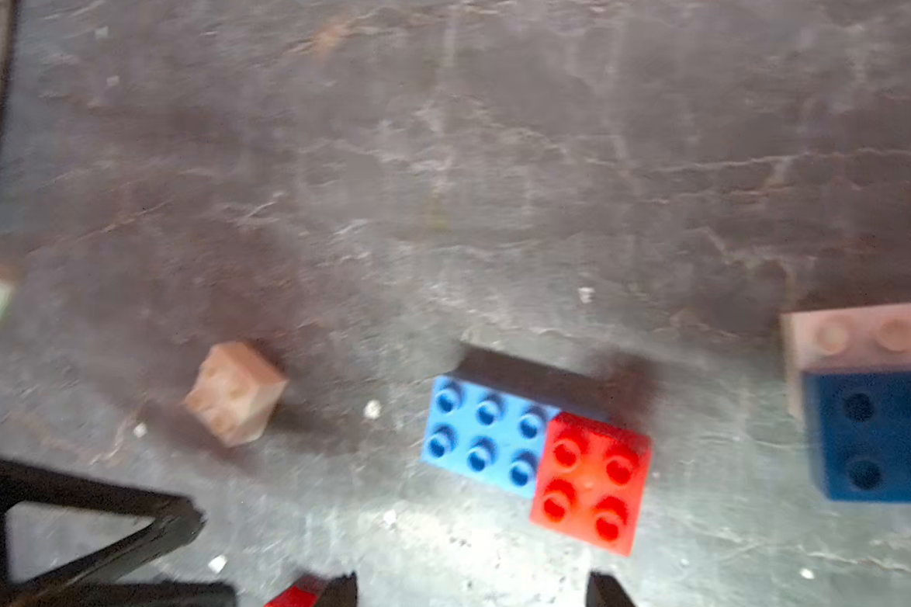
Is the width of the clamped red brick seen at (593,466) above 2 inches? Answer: No.
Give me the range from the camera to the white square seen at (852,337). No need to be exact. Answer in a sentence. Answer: The white square seen at (852,337) sits about 6 inches away.
